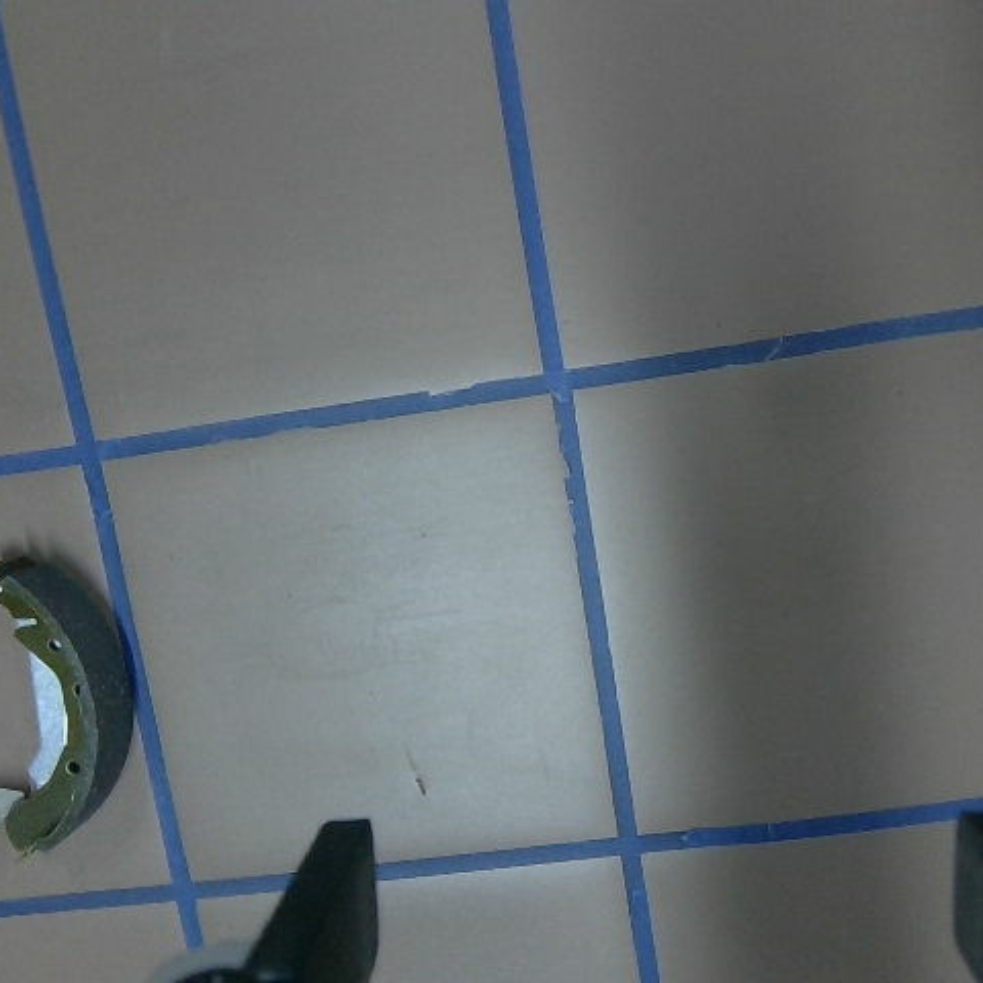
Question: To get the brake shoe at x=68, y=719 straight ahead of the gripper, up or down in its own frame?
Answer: down

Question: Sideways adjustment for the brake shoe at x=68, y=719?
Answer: 27.6 cm left

